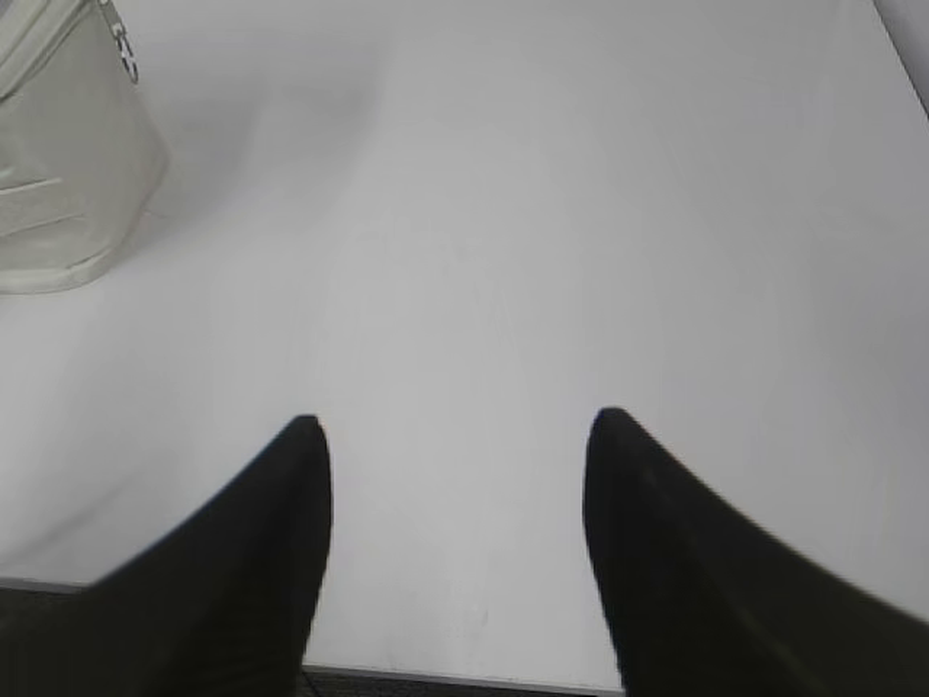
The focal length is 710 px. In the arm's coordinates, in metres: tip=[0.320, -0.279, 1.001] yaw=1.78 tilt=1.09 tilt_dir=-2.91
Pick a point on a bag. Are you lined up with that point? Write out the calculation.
Bag: at (66, 161)
Spot straight below the gripper: below the picture
Error right in the picture: about -0.190 m
Error up in the picture: about 0.220 m
Picture right, in the arm's axes = (cos(yaw), sin(yaw)) = (cos(1.78), sin(1.78)) = (-0.208, 0.978)
Picture up, in the arm's axes = (-sin(yaw), cos(yaw)) = (-0.978, -0.208)
Move = error right * picture right + error up * picture up = -0.190 * (-0.208, 0.978) + 0.220 * (-0.978, -0.208) = (-0.176, -0.232) m
Goal = tip + move = (0.320, -0.279) + (-0.176, -0.232) = (0.144, -0.511) m
Distance to move = sqrt((-0.176)^2 + (-0.232)^2) = 0.291 m
Lined up (within 0.02 m)? 0.291 >= 0.02, so no
